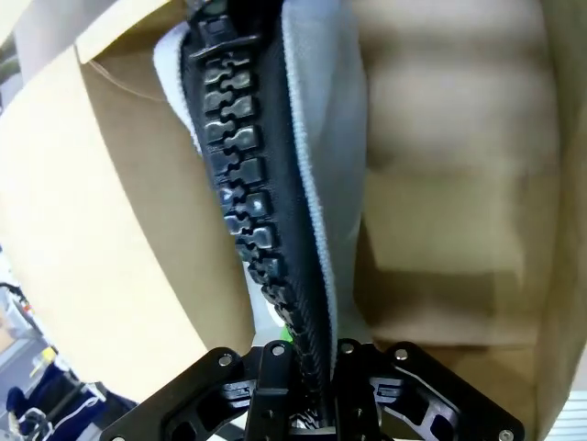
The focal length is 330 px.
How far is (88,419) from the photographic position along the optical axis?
4.967 feet

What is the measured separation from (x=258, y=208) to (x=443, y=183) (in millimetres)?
117

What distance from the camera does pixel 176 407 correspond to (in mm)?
87

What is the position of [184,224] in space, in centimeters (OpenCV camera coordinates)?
(-5.6, -0.1, 16.6)

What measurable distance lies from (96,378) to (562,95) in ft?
1.22

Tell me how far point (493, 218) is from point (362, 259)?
83 millimetres

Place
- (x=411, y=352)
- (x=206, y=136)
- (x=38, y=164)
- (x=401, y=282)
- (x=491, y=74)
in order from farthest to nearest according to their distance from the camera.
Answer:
(x=401, y=282), (x=38, y=164), (x=491, y=74), (x=411, y=352), (x=206, y=136)

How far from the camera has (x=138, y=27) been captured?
99 millimetres

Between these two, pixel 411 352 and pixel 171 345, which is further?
pixel 171 345

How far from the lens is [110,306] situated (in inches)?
7.01

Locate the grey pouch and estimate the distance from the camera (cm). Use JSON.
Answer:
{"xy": [252, 210], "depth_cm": 8.2}

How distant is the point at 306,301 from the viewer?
0.291ft

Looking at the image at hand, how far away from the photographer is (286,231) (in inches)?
3.28

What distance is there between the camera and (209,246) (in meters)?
0.18

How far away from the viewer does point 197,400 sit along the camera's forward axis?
0.304ft

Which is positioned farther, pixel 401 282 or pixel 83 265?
pixel 401 282

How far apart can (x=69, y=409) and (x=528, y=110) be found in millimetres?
2181

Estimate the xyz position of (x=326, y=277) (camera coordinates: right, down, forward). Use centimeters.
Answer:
(0.9, 1.4, 9.1)
